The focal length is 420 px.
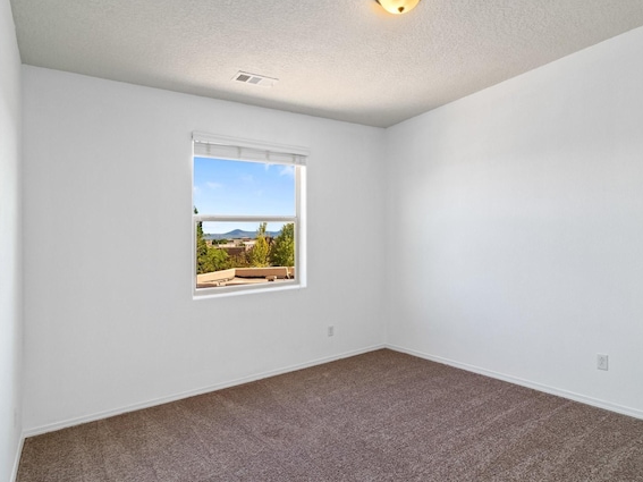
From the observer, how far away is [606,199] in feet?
9.84

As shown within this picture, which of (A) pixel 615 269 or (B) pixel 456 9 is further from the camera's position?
(A) pixel 615 269

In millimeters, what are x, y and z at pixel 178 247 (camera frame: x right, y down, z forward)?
(-1230, 60, 3673)

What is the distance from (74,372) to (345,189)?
304cm

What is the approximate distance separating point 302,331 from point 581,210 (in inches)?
110

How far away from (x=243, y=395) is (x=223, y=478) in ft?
4.17

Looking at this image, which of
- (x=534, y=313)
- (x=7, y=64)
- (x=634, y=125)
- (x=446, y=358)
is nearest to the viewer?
(x=7, y=64)

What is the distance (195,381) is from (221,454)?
1.19 metres

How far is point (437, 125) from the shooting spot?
4350 mm

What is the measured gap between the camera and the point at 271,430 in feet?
9.57

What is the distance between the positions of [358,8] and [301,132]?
203 centimetres

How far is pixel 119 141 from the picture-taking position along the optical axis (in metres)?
3.40

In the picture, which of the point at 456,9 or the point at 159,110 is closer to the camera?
the point at 456,9

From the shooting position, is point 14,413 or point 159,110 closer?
point 14,413

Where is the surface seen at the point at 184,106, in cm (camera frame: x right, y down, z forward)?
(-119, -118, 371)

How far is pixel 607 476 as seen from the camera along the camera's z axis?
2168 millimetres

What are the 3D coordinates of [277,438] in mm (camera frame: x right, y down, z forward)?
(-292, 1315, 2796)

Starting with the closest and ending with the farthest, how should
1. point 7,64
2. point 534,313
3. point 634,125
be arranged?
point 7,64
point 634,125
point 534,313

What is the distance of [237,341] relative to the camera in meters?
3.96

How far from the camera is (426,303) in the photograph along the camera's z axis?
4480 millimetres

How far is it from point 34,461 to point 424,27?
143 inches

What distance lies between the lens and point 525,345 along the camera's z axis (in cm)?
353

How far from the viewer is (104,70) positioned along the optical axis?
3.22 meters
